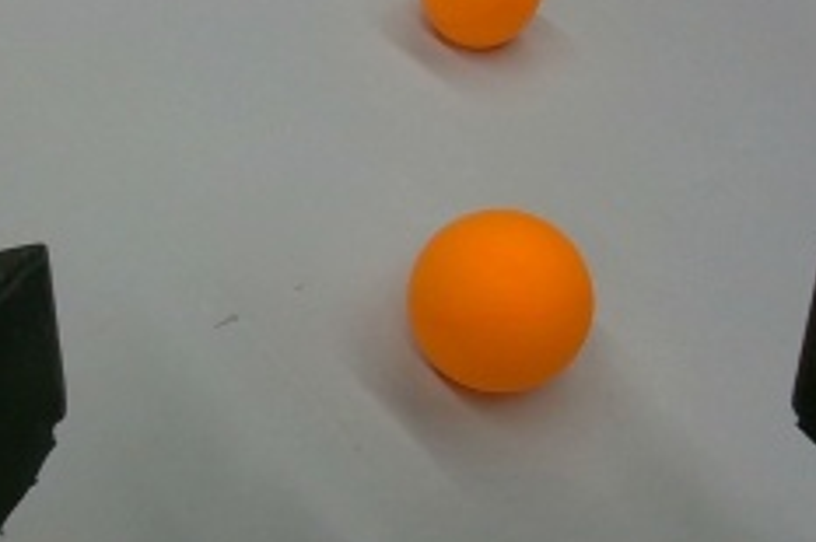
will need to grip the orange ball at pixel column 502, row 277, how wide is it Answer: 3.7 cm.
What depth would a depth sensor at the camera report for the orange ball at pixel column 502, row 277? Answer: 15.0 cm.
